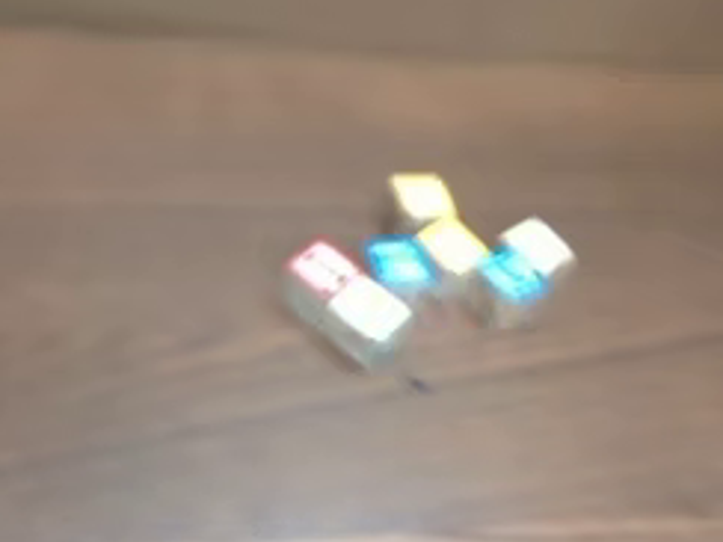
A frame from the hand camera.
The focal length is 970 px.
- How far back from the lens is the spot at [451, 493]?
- About 490 mm
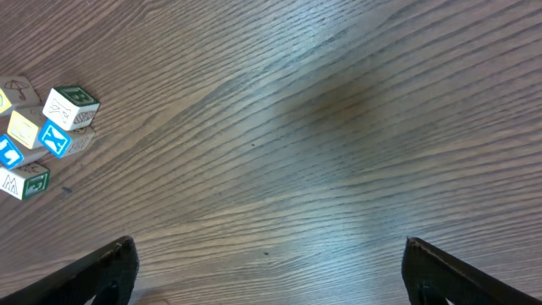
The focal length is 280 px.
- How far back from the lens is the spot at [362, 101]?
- About 230 mm
